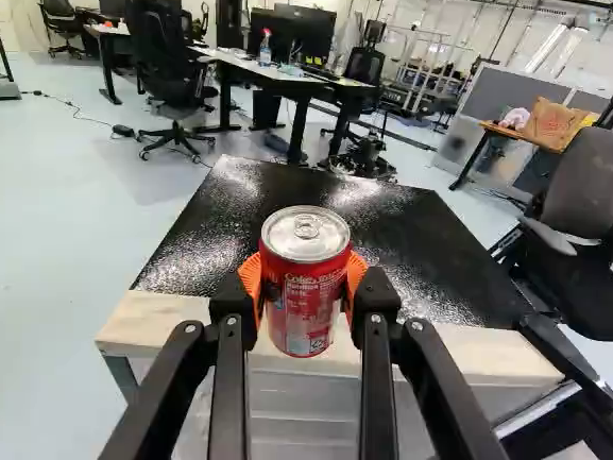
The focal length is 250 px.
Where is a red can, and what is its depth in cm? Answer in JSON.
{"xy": [305, 242], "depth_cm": 16.4}
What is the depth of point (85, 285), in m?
1.053
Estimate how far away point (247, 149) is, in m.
2.566
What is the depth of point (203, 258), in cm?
27.7
